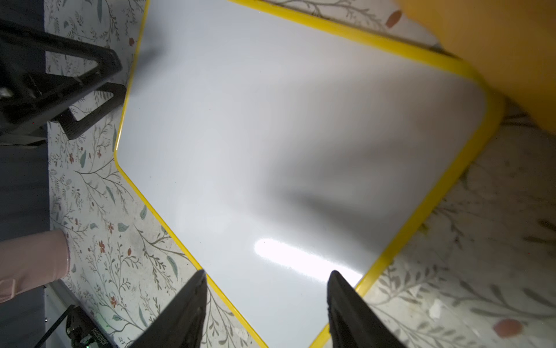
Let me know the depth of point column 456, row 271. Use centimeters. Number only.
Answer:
10
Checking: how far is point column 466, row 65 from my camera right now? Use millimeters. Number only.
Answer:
94
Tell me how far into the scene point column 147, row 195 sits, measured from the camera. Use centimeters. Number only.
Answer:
23
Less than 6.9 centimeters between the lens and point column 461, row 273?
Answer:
No.
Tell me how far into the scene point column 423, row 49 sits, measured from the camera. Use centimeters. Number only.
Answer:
10
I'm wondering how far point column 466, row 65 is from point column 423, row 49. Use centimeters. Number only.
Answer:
2
